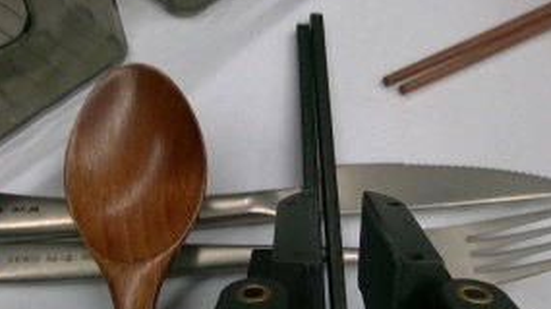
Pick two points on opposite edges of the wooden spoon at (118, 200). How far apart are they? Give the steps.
Real size ≈ 4.1 cm
Edge pixels: (65, 183), (191, 225)
Size in pixels = sqrt((191 - 65)^2 + (225 - 183)^2) = 133 px
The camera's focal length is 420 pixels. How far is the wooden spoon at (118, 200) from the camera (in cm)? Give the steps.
Depth = focal length * real size / size in pixels = 420 * 4.1 / 133 = 12.9 cm
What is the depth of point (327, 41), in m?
0.20
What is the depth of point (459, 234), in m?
0.15
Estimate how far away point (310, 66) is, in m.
0.18
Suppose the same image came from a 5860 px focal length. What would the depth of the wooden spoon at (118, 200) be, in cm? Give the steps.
Depth = focal length * real size / size in pixels = 5860 * 4.1 / 133 = 180.6 cm
